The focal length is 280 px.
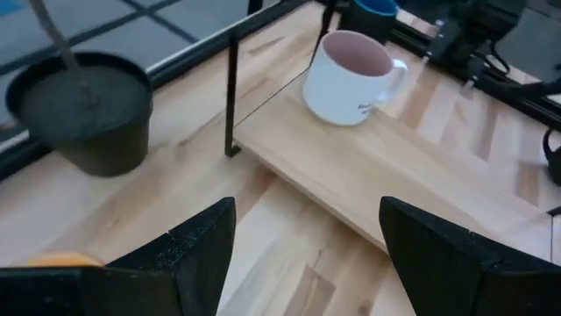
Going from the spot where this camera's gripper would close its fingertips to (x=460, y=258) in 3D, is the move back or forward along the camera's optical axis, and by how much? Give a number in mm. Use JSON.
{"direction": "back", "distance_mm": 44}

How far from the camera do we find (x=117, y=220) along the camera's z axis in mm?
309

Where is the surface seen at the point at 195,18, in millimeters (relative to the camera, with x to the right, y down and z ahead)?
(-625, -1015, 2019)

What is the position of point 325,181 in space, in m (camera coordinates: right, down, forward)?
(0.051, 0.024, 0.341)

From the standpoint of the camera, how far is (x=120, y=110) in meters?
0.284

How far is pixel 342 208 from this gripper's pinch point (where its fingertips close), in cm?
22.5

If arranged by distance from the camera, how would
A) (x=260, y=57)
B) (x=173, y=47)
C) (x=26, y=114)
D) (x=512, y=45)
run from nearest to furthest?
(x=26, y=114) → (x=260, y=57) → (x=173, y=47) → (x=512, y=45)

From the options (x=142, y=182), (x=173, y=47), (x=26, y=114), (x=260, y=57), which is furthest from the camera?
(x=173, y=47)

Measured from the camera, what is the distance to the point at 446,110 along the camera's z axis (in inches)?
21.54

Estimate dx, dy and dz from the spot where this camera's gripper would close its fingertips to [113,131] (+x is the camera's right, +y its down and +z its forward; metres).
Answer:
(-0.167, -0.046, 0.151)

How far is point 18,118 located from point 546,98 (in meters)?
0.879

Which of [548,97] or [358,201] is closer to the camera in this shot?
[358,201]

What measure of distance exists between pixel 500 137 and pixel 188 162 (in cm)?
56.3

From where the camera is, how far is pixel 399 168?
1.243 ft

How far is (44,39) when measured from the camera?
5.416ft

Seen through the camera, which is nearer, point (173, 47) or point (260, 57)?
point (260, 57)

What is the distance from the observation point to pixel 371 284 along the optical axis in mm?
323

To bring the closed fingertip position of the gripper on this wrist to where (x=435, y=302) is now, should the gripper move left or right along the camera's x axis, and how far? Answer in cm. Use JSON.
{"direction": "right", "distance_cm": 3.0}

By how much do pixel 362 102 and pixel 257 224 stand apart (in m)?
0.198

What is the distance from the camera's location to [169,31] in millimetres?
1876

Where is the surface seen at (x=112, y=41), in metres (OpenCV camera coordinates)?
(-1.032, -0.720, 1.700)

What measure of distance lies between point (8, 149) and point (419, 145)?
51.0 centimetres

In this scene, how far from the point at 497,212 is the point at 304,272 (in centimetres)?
27.0

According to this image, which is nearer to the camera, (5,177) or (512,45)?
(5,177)

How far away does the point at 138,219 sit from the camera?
0.313 meters

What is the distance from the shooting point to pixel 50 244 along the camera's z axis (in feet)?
0.934

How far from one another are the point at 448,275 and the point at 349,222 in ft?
0.844
